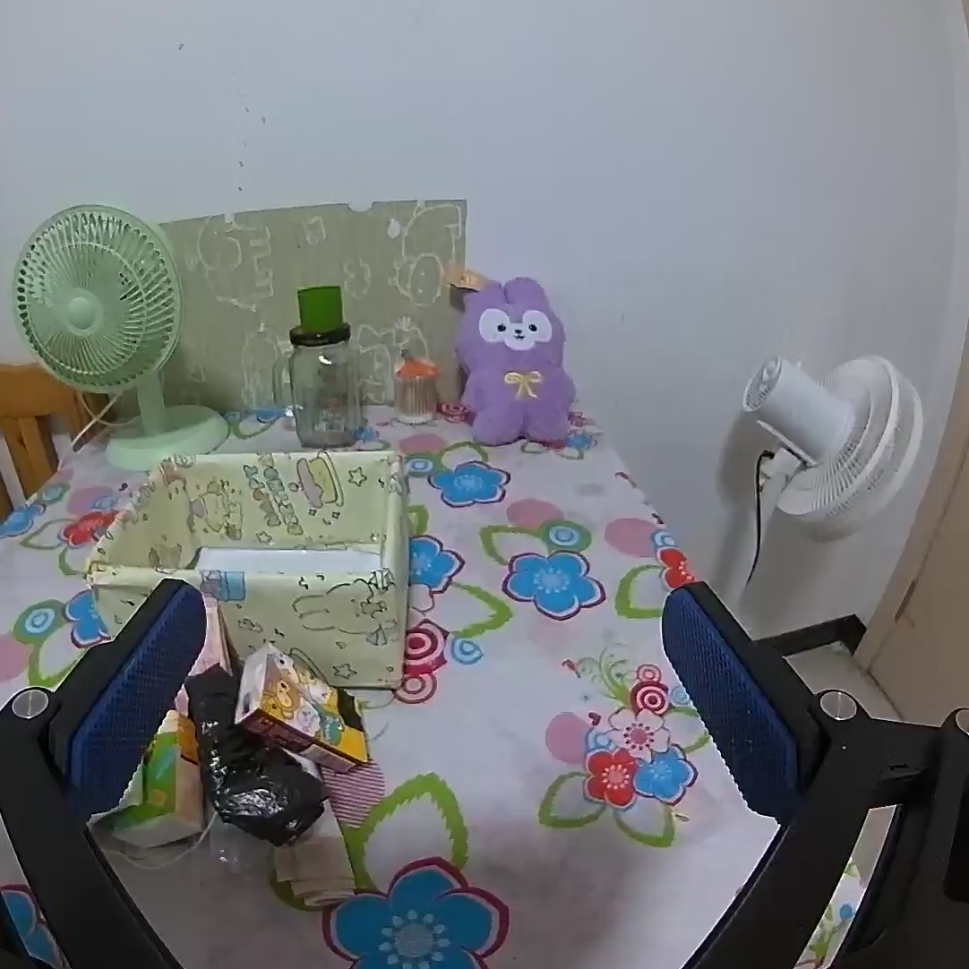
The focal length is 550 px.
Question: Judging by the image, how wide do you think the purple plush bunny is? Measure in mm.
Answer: approx. 123 mm

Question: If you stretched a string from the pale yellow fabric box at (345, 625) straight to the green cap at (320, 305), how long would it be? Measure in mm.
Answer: approx. 406 mm

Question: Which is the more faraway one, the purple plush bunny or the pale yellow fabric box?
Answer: the purple plush bunny

